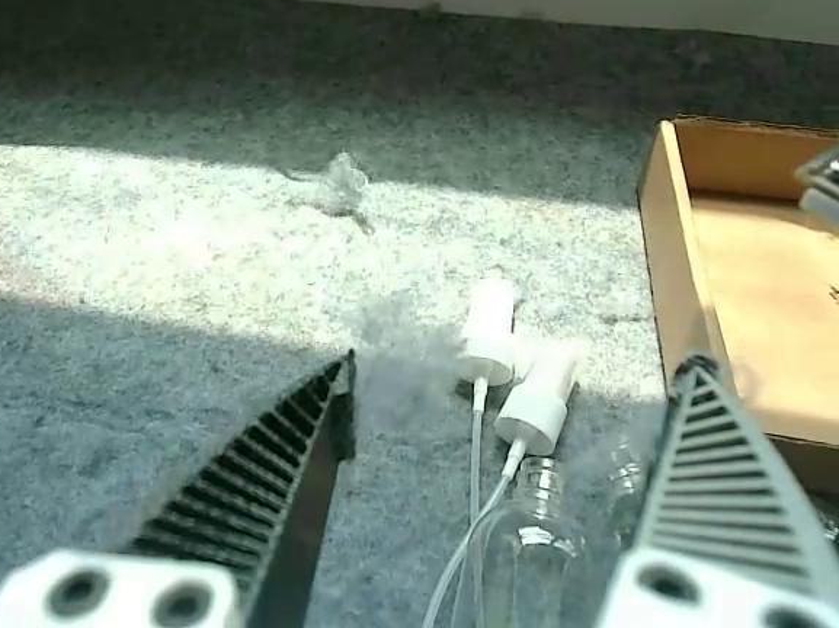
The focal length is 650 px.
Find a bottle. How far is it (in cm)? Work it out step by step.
Location: (524, 548)
Endpoints: (474, 535), (572, 562)
Size in the image = √((572 − 474)² + (562 − 535)²) = 102 px
True size ≈ 3.4 cm
Distance = focal length × true size / size in the image = 650 × 3.4 / 102 = 21.7 cm
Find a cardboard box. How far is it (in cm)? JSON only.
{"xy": [743, 265], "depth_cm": 29.7}
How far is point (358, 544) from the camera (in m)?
0.227
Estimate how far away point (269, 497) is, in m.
0.095
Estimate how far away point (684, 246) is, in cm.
25.6
